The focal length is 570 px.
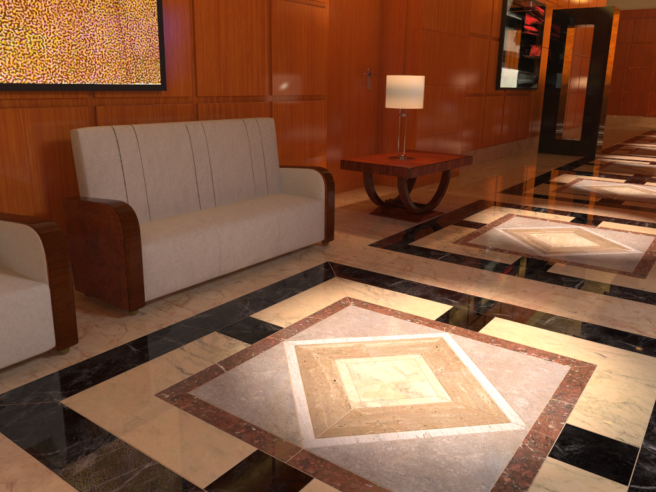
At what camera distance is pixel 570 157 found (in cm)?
993

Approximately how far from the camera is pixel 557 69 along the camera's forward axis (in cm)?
1002

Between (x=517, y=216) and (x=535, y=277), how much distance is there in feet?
5.95

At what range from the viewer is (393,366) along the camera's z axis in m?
2.48

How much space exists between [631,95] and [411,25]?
16.5 m

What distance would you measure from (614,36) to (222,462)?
1023 centimetres

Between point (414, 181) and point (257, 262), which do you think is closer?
point (257, 262)

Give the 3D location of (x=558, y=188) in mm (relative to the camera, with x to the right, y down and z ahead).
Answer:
(2810, -429, 6907)

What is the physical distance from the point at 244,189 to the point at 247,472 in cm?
247

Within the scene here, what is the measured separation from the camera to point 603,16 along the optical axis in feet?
31.0

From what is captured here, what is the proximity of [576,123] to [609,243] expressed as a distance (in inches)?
387

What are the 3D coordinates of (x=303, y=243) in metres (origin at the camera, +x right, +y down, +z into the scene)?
(-0.17, 0.14, 4.00)

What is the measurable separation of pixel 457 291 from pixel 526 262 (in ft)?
2.76

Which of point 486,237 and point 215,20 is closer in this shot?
point 215,20

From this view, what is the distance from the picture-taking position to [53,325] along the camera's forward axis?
8.05 ft

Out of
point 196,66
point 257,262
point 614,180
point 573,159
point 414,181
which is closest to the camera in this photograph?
point 257,262

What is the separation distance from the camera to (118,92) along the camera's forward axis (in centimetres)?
353

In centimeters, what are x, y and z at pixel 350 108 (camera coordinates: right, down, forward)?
(25, -127, 627)

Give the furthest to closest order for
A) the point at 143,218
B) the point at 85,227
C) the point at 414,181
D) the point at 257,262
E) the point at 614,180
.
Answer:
the point at 614,180, the point at 414,181, the point at 257,262, the point at 143,218, the point at 85,227

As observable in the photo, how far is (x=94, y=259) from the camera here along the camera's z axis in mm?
3000

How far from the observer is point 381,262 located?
3.91m

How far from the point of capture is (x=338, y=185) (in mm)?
6313

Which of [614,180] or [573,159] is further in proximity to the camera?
[573,159]
